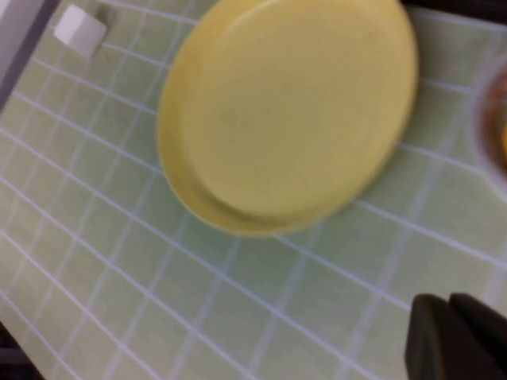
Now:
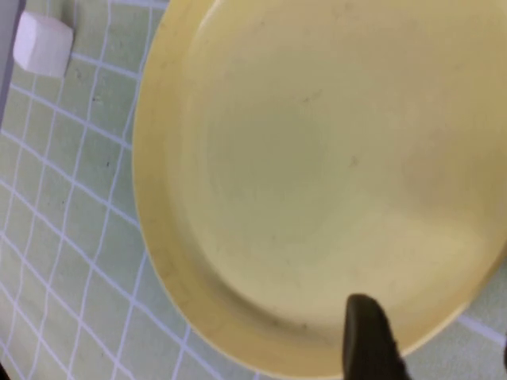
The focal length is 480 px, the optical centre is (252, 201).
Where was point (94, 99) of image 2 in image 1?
[119, 76]
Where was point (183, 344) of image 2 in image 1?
[173, 241]
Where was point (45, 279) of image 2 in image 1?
[43, 208]
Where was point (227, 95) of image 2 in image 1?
[232, 82]
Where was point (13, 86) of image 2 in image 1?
[35, 60]
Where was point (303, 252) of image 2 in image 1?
[272, 175]
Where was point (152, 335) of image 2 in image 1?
[147, 238]
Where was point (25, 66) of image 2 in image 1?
[67, 42]
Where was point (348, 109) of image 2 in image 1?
[311, 95]
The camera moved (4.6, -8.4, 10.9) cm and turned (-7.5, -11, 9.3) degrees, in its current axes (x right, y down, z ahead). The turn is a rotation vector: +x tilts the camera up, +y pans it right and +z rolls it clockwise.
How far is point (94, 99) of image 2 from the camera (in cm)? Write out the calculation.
Same point in image 1: (119, 76)
Lens distortion: small
With the camera's turn undone = (119, 76) rotated by (7.5, 11, -9.3) degrees = (187, 29)
Disparity in x = 187 - 94 = 93 px
Pixels from centre = 187 - 252 = -65 px
Depth = (focal length * move right - pixels from centre * move ahead) / disparity = (480 * 4.6 - (-65) * 10.9) / 93 = (2208 - (-708.5)) / 93 = 2916.5 / 93 = 31.4 cm
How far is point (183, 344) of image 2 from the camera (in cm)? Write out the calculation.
Same point in image 1: (173, 241)
Lens distortion: small
With the camera's turn undone = (173, 241) rotated by (7.5, 11, -9.3) degrees = (268, 183)
Disparity in y = 183 - 344 = -161 px
Pixels from centre = 183 - 201 = -18 px
Depth = (focal length * move down - pixels from centre * move ahead) / disparity = (480 * (-8.4) - (-18) * 10.9) / (-161) = (-4032 - (-196.2)) / (-161) = -3835.8 / (-161) = 23.8 cm
